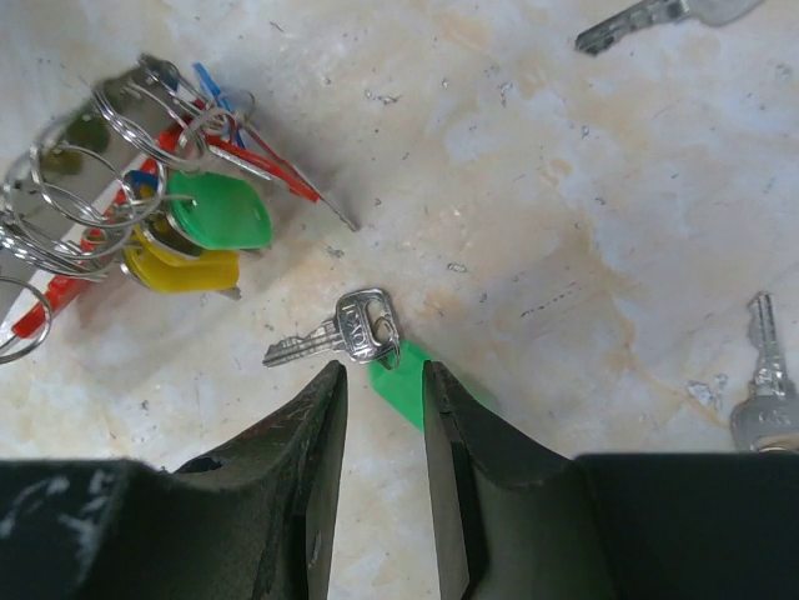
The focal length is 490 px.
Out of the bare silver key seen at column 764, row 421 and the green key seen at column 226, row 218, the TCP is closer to the green key.
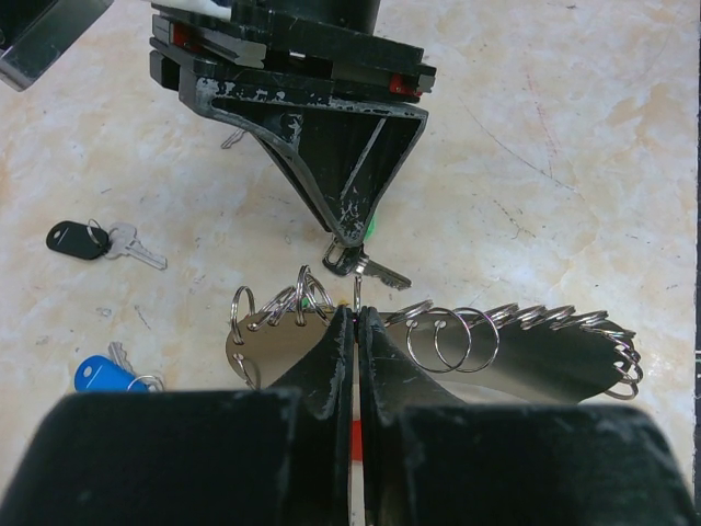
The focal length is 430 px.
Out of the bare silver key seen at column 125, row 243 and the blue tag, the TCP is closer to the blue tag.
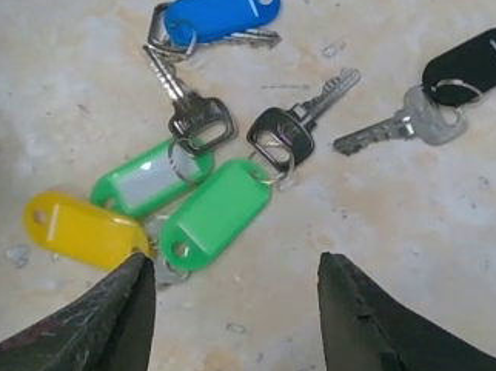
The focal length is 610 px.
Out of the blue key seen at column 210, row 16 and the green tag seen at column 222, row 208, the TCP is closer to the green tag.
